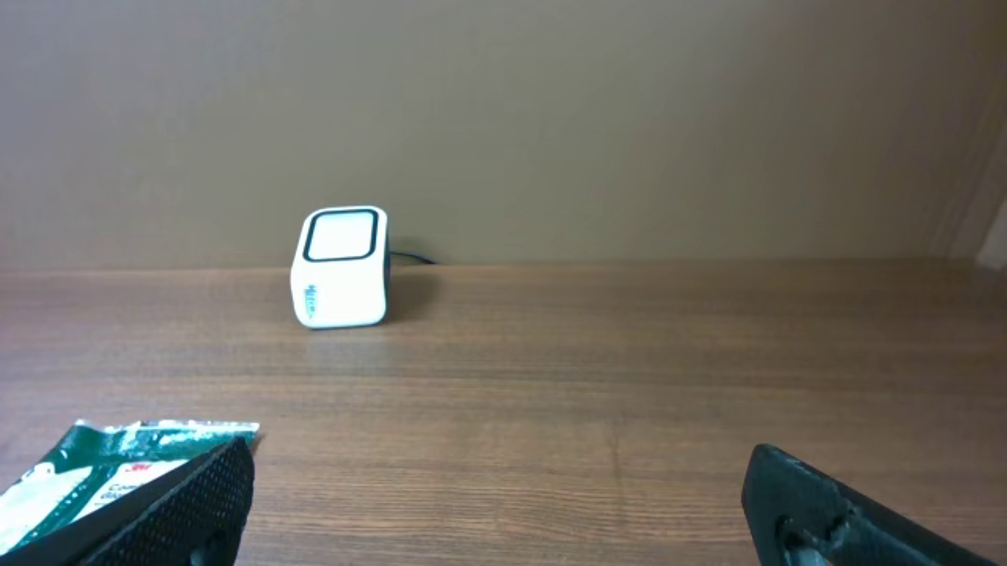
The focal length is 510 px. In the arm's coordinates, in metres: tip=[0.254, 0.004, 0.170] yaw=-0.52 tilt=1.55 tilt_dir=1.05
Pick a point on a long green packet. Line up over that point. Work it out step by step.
Long green packet: pixel (103, 461)
Spot straight below the gripper: below the picture
Gap right in the picture ≈ -0.279 m
Gap up in the picture ≈ 0.187 m
Picture right, in the arm's axes = (cos(yaw), sin(yaw)) = (cos(-0.52), sin(-0.52)) = (0.868, -0.497)
Picture up, in the arm's axes = (-sin(yaw), cos(yaw)) = (0.497, 0.868)
Move = gap right * picture right + gap up * picture up = -0.279 * (0.868, -0.497) + 0.187 * (0.497, 0.868) = (-0.149, 0.301) m
New position = tip + move = (0.254, 0.004) + (-0.149, 0.301) = (0.105, 0.305) m
Length of the move = sqrt((-0.149)^2 + 0.301^2) = 0.336 m
Lined up before moving (within 0.02 m)? 0.336 >= 0.02, so no
